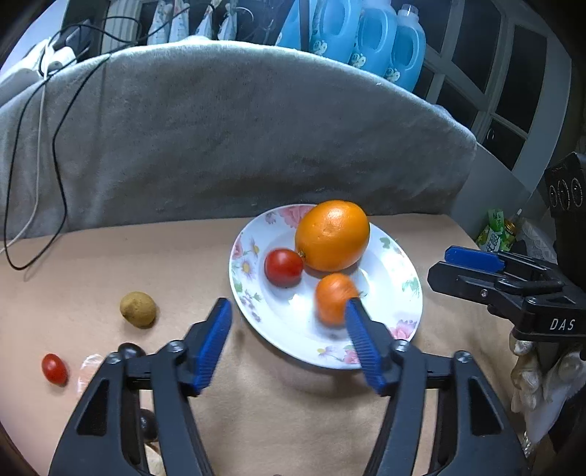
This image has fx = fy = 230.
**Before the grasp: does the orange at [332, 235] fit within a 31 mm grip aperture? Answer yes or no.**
no

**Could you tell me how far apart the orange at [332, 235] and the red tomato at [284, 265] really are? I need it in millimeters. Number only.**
47

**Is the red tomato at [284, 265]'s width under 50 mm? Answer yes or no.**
yes

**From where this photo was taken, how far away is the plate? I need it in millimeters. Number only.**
214

